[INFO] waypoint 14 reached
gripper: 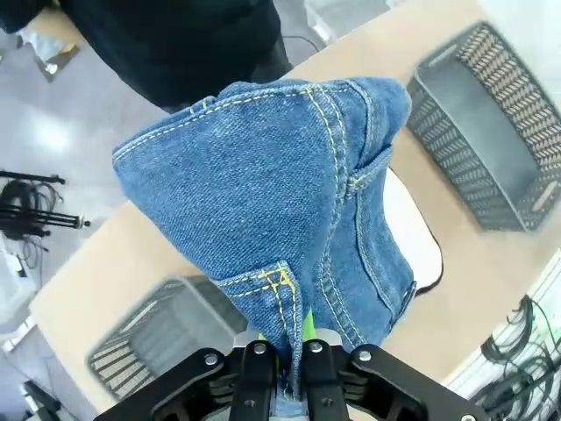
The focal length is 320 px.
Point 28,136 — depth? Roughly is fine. Approximately 146 cm.
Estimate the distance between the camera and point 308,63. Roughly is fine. Approximately 51 cm.
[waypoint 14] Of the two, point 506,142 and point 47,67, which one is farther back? Point 47,67.
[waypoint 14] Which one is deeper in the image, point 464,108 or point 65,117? Point 65,117.
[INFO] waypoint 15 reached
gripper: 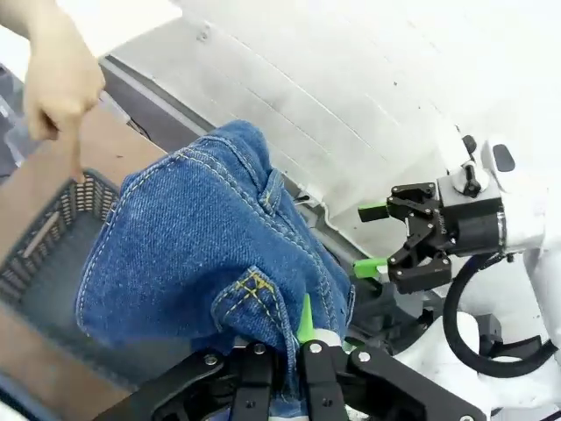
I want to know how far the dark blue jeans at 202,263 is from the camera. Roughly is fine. Approximately 10 cm.
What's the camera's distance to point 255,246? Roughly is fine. Approximately 11 cm.
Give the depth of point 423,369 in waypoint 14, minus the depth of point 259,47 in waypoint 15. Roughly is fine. -92 cm.
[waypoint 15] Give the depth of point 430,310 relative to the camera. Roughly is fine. Approximately 169 cm.
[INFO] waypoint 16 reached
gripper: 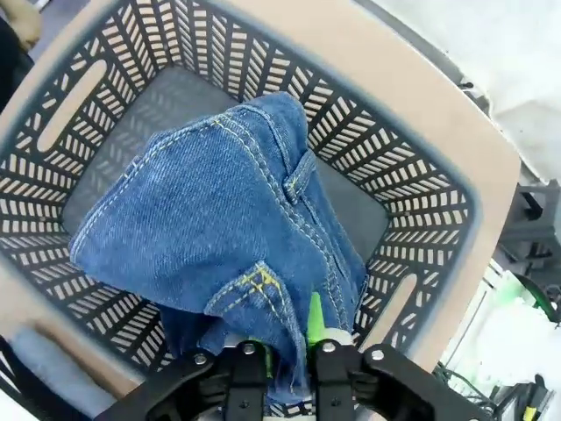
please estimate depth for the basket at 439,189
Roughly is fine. Approximately 22 cm.
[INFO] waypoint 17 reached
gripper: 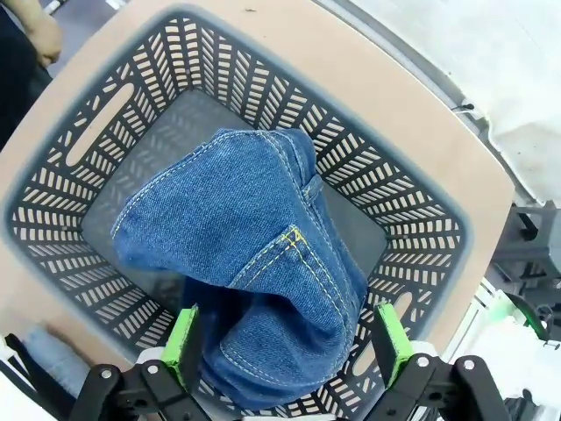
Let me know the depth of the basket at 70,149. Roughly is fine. Approximately 20 cm.
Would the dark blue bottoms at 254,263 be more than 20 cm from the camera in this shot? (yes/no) No.
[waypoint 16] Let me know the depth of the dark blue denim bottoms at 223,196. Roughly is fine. Approximately 12 cm.
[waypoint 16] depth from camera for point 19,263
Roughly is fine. Approximately 15 cm.
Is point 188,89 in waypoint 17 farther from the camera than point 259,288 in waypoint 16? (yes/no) Yes.
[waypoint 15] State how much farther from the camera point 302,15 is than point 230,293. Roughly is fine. Approximately 109 cm.
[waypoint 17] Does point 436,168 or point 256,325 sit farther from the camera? Point 436,168.
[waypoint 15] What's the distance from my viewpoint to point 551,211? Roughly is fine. Approximately 24 cm.
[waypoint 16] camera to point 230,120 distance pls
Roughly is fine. Approximately 13 cm.
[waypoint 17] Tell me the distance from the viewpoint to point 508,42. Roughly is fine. Approximately 94 cm.
